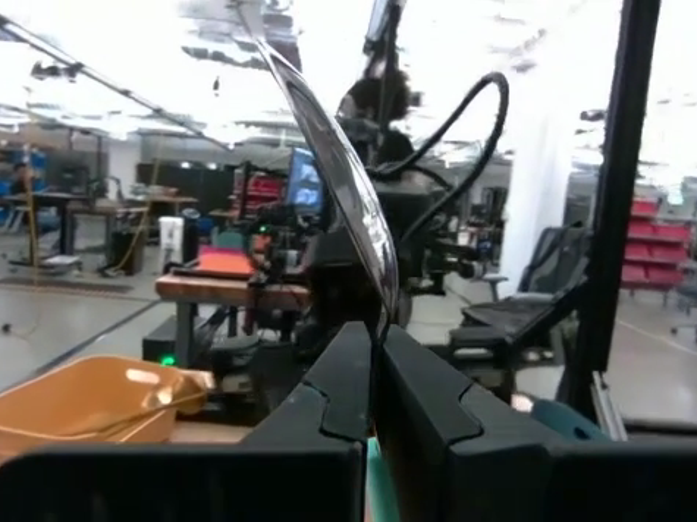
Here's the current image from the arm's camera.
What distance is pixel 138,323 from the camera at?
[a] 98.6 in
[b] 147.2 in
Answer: b
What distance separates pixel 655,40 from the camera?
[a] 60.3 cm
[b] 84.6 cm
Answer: a
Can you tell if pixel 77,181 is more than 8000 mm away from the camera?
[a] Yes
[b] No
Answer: b
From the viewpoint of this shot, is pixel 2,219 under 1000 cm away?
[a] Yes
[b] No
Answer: a
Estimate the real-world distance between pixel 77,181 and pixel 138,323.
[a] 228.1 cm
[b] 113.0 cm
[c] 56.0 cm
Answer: a
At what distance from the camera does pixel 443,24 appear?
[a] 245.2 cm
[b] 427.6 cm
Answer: b
